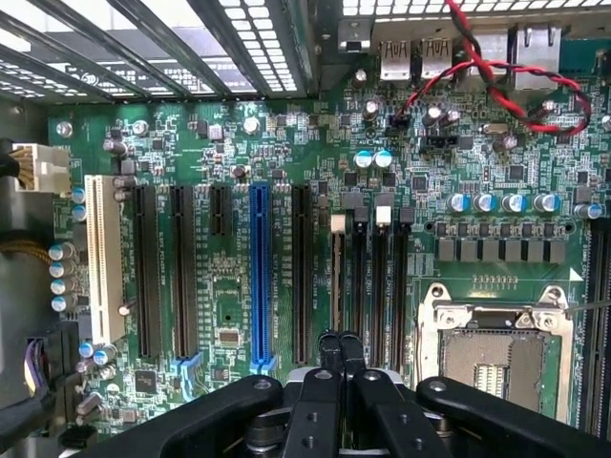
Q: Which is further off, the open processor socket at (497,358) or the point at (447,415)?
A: open processor socket at (497,358)
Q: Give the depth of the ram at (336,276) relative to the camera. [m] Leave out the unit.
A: 0.189
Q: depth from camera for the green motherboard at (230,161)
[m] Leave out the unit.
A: 0.192
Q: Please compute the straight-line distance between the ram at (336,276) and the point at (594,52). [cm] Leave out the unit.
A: 15.5
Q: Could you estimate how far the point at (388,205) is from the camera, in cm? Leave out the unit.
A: 18.0
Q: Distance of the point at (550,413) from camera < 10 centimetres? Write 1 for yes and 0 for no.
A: 0
